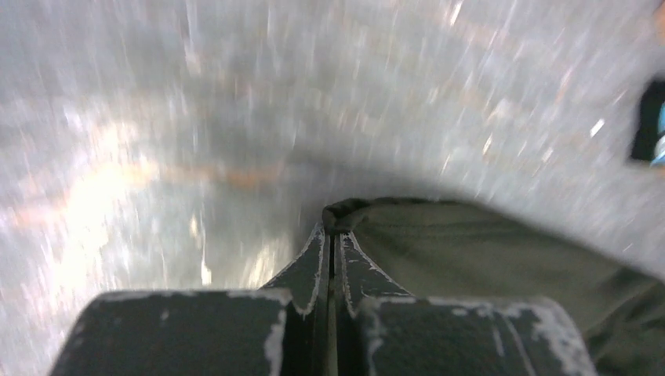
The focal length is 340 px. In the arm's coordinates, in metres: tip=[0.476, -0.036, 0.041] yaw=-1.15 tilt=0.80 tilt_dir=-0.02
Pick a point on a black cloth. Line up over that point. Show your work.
Black cloth: pixel (453, 251)
Where the gripper would land: (312, 216)
Error right in the picture ≈ 0.094 m
Error up in the picture ≈ -0.032 m
Picture right, in the arm's axes = (cos(yaw), sin(yaw)) = (cos(-1.15), sin(-1.15)) = (0.408, -0.913)
Picture up, in the arm's axes = (-sin(yaw), cos(yaw)) = (0.913, 0.408)
Move = error right × picture right + error up × picture up = 0.094 × (0.408, -0.913) + (-0.032) × (0.913, 0.408) = (0.009, -0.099) m
New position = tip + move = (0.476, -0.036) + (0.009, -0.099) = (0.485, -0.135) m
Length of the move = √(0.009² + (-0.099)²) = 0.099 m
Lined up to begin with (within 0.02 m)? 0.099 ≥ 0.02, so no
